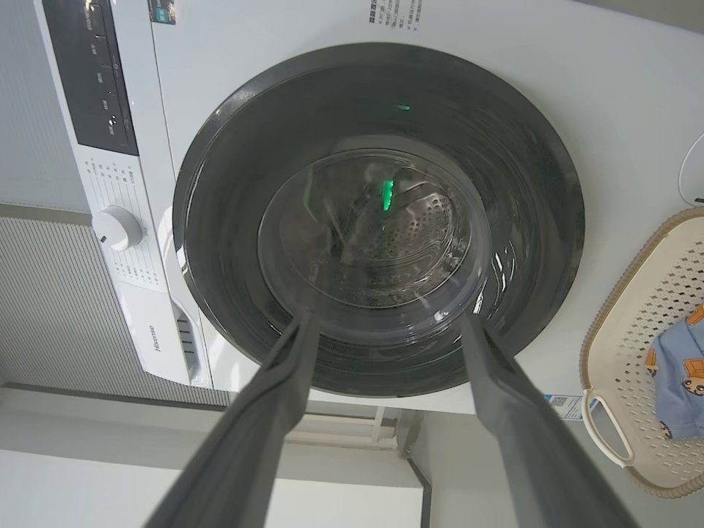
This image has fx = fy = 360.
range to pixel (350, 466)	169.5 cm.
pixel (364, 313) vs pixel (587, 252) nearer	Pixel (587, 252).
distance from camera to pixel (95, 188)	43.3 cm.
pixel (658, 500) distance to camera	46.0 cm.
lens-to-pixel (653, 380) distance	46.1 cm.
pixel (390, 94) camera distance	31.5 cm.
